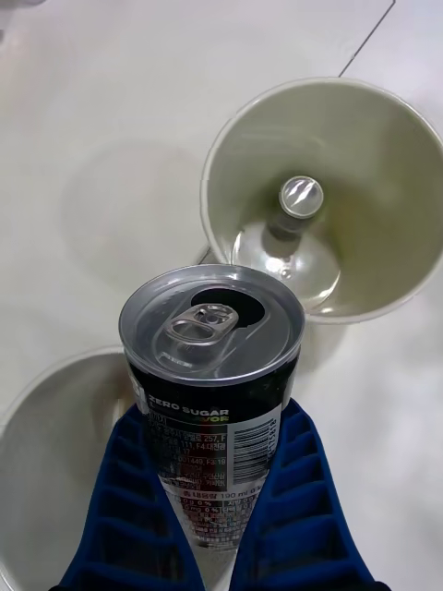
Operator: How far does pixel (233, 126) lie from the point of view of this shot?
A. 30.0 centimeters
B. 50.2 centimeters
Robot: A
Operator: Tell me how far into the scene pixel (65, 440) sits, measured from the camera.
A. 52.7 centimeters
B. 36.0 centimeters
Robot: B
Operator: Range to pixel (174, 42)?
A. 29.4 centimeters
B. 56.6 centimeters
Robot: B
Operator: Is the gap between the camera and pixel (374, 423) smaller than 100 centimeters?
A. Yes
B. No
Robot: A
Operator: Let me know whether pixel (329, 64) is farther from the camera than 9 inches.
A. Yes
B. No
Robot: A
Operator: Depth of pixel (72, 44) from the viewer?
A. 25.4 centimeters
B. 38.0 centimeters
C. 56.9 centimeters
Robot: C
